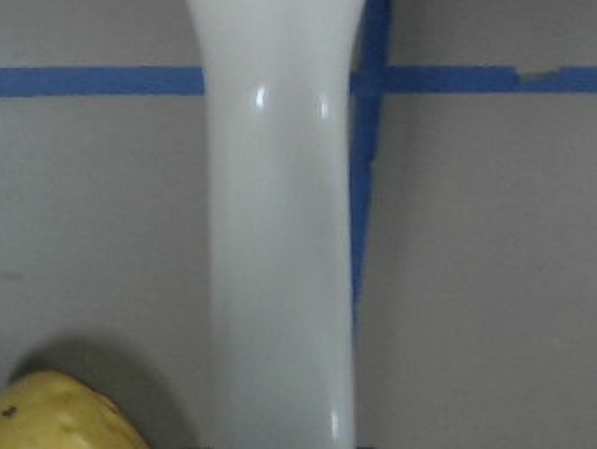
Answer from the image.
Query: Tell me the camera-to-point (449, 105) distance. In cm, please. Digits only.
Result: 29.9
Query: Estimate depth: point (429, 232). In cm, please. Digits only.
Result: 31.7
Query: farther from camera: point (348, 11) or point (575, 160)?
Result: point (575, 160)
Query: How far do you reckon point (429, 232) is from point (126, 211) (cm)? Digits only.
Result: 11.7
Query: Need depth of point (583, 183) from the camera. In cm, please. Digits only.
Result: 32.3
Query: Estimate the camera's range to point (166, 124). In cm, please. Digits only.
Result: 27.8
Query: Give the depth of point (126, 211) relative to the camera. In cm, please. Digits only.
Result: 28.8
